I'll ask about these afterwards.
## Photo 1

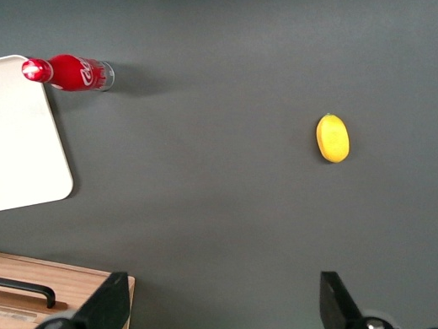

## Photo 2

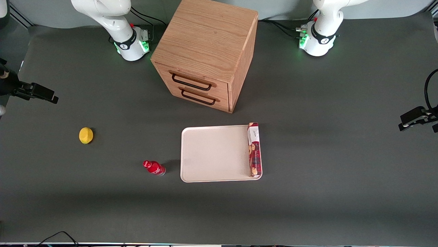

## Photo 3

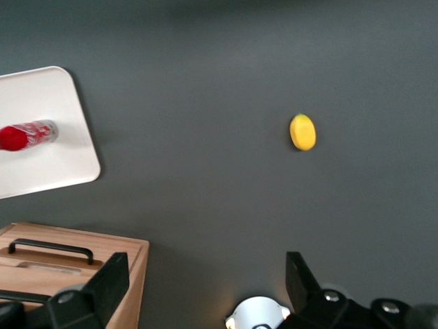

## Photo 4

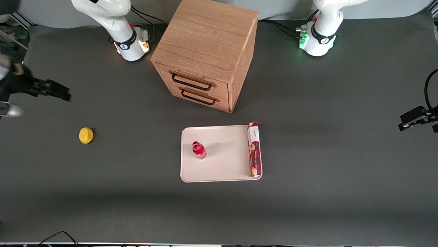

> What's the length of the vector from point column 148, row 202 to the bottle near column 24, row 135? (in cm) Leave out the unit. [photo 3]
29.3
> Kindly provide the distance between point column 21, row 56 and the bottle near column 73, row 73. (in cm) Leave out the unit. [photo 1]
22.3
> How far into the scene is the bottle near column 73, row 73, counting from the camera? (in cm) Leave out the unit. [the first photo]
43.9
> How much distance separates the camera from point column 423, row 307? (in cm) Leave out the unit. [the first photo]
62.6
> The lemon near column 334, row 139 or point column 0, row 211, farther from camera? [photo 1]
point column 0, row 211
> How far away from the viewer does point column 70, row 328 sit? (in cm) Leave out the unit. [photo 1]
10.6
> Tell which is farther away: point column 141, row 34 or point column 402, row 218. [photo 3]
point column 402, row 218
